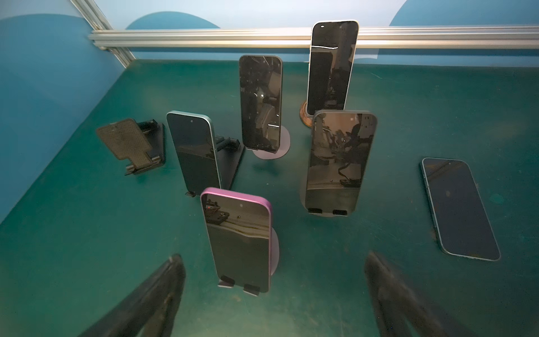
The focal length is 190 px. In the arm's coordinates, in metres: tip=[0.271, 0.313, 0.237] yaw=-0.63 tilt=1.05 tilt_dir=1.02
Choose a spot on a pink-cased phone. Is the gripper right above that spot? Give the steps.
Pink-cased phone: at (239, 242)
Spot straight below the gripper: (289, 277)
Gap right in the picture ≈ -0.046 m
Gap up in the picture ≈ 0.028 m
Picture right, in the arm's axes = (cos(yaw), sin(yaw)) = (cos(-0.63), sin(-0.63)) = (0.808, -0.589)
Picture up, in the arm's axes = (-sin(yaw), cos(yaw)) = (0.589, 0.808)
Move = gap right × picture right + gap up × picture up = -0.046 × (0.808, -0.589) + 0.028 × (0.589, 0.808) = (-0.021, 0.050) m
Target = tip + move = (0.271, 0.313) + (-0.021, 0.050) = (0.250, 0.363) m
Length of the move = √((-0.021)² + 0.050²) = 0.054 m
Lined up (within 0.02 m)? 0.054 ≥ 0.02, so no
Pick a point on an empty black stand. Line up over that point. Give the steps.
Empty black stand: at (128, 146)
Spot straight below the gripper: (289, 277)
Gap right in the picture ≈ -0.290 m
Gap up in the picture ≈ 0.201 m
Picture right, in the arm's axes = (cos(yaw), sin(yaw)) = (cos(-0.63), sin(-0.63)) = (0.808, -0.589)
Picture up, in the arm's axes = (-sin(yaw), cos(yaw)) = (0.589, 0.808)
Move = gap right × picture right + gap up × picture up = -0.290 × (0.808, -0.589) + 0.201 × (0.589, 0.808) = (-0.116, 0.333) m
Target = tip + move = (0.271, 0.313) + (-0.116, 0.333) = (0.155, 0.646) m
Length of the move = √((-0.116)² + 0.333²) = 0.353 m
Lined up to begin with (within 0.02 m)? 0.353 ≥ 0.02, so no
